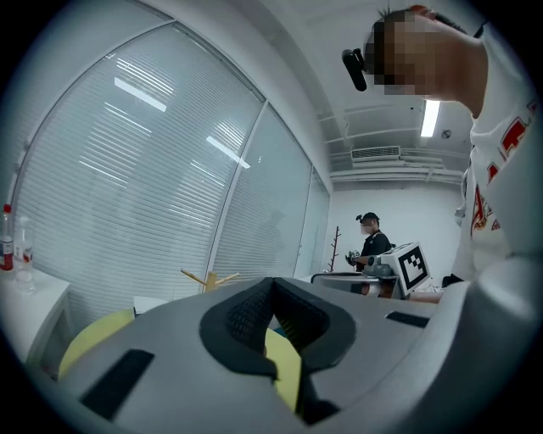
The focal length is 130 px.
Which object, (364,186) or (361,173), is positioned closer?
(361,173)

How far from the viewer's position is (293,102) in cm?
131.5

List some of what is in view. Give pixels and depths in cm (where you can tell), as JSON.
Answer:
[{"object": "mug tree", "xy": [209, 279], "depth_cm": 26.1}, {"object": "person", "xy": [371, 243]}]

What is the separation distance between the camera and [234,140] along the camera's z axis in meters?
0.76

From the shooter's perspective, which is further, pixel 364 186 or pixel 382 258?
pixel 364 186

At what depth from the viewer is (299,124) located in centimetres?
143.0

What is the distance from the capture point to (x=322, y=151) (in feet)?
6.98

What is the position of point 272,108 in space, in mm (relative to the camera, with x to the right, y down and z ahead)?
(6, -1054, 1033)

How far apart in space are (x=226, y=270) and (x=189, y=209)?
43.7 centimetres

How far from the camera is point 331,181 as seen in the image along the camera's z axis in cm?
256.7

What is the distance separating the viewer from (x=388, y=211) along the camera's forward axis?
200.4cm

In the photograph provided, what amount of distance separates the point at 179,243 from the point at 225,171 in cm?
48.2

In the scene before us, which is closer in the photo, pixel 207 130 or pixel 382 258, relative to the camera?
pixel 382 258

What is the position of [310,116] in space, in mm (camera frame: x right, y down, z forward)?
(601, -1577, 1687)

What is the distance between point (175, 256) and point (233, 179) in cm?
55.0

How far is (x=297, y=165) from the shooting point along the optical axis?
1.41 metres

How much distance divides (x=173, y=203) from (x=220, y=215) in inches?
10.51

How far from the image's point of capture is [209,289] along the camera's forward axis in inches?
10.05
